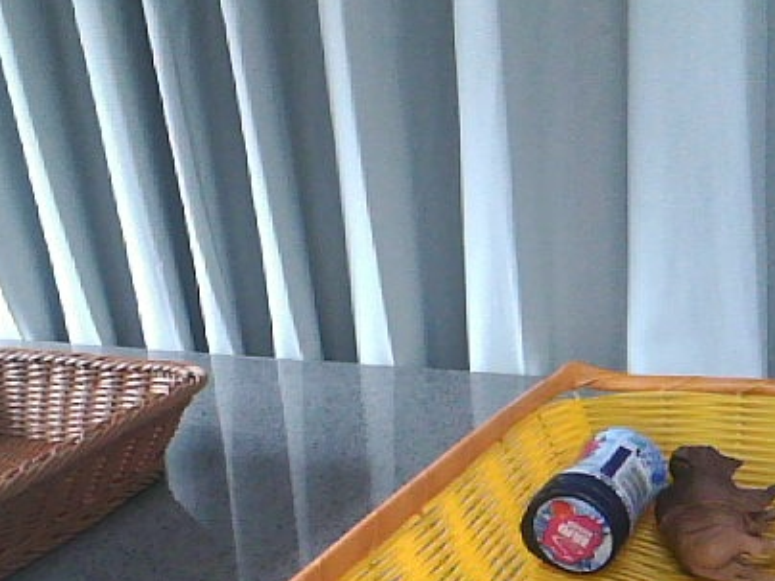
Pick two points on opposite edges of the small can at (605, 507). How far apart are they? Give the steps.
Actual size ≈ 4.2 cm
Opposite edges: (560, 473), (632, 527)
Apparent size = √((632 - 560)² + (527 - 473)²) = 90 px
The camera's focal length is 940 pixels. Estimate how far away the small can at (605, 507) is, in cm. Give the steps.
Distance = focal length × actual size / apparent size = 940 × 4.2 / 90 = 43.9 cm
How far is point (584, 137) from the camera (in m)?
0.730
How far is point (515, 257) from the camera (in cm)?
75.0
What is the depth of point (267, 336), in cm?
91.2
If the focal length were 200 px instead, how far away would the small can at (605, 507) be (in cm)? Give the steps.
Distance = focal length × actual size / apparent size = 200 × 4.2 / 90 = 9.3 cm
